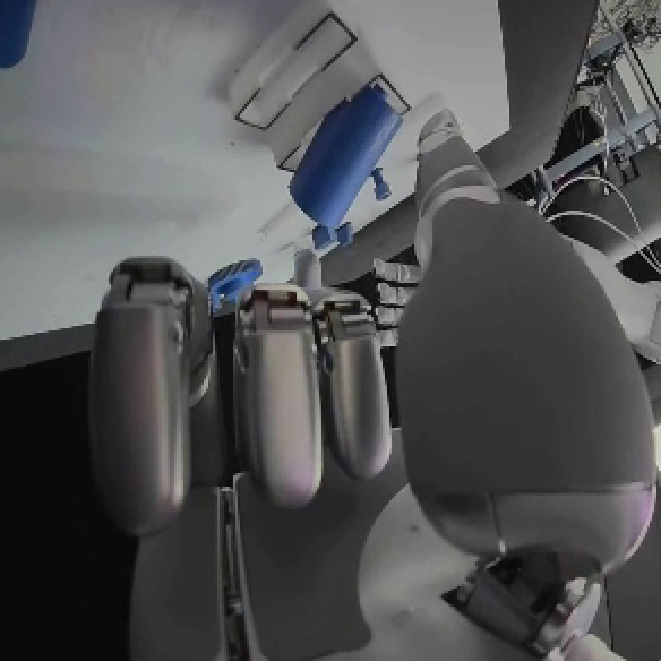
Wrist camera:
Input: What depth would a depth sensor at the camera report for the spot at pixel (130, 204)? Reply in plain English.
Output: About 148 millimeters from the camera.
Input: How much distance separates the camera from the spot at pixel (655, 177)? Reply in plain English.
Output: Somewhere near 805 millimeters.
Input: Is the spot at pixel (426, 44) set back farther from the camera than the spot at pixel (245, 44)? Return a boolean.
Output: True
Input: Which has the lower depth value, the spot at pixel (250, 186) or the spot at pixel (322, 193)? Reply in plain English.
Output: The spot at pixel (322, 193) is in front.
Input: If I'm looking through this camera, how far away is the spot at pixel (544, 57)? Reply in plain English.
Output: 157 millimeters, roughly.
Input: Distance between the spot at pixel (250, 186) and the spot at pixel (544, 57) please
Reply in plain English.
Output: Roughly 245 millimeters in a straight line.
